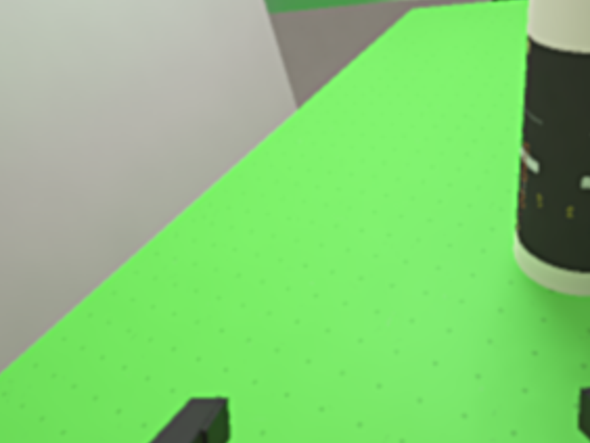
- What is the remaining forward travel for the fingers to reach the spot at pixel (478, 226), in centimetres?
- 15.4cm
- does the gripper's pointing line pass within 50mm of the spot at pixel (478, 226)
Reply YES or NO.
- NO
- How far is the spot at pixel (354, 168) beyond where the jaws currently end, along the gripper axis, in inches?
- 9.3in
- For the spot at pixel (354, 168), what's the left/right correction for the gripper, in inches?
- 0.6in to the left
